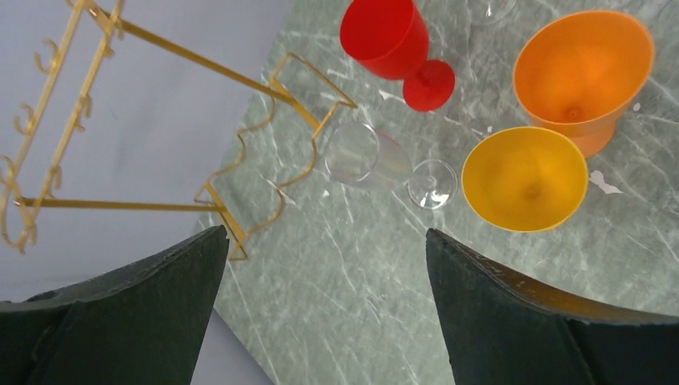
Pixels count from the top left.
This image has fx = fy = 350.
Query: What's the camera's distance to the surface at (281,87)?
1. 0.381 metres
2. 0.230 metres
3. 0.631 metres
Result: 3.
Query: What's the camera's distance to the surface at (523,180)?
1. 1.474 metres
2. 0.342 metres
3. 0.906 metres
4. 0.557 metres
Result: 2.
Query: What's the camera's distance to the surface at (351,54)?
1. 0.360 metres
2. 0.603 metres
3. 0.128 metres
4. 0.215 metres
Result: 1.
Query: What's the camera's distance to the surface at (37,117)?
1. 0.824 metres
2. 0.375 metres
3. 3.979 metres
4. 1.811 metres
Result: 2.
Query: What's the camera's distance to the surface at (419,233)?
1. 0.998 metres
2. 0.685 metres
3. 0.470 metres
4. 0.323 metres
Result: 3.
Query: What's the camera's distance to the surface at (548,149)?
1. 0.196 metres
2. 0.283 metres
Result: 2.
